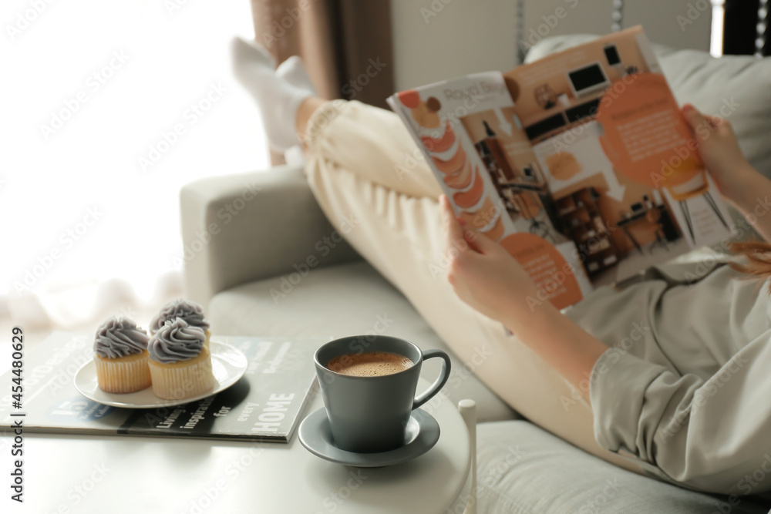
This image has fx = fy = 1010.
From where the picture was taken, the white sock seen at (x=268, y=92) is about one hundred eighty-seven centimetres away.
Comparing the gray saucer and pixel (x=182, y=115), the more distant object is pixel (x=182, y=115).
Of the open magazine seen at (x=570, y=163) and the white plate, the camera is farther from the open magazine.
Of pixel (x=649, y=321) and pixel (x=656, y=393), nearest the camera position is pixel (x=656, y=393).
